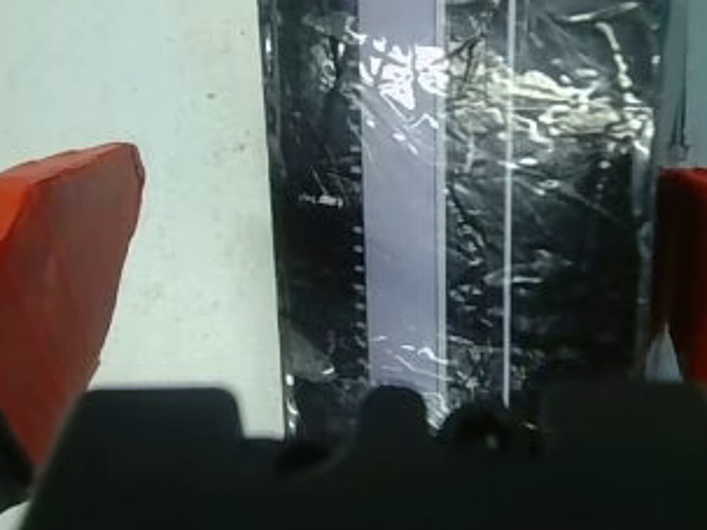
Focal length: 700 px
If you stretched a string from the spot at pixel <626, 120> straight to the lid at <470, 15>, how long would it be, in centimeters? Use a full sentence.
The spot at pixel <626, 120> and the lid at <470, 15> are 2.8 cm apart.
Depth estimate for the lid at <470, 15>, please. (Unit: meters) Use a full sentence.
Relative to the camera, the lid at <470, 15> sits at a depth of 0.104 m.
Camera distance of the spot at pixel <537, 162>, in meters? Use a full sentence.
The spot at pixel <537, 162> appears at a camera distance of 0.106 m.
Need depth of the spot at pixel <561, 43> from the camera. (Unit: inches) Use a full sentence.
In camera coordinates, the spot at pixel <561, 43> has a depth of 4.0 in.
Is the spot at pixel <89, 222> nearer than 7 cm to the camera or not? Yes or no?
no
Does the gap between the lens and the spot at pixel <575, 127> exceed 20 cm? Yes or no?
no
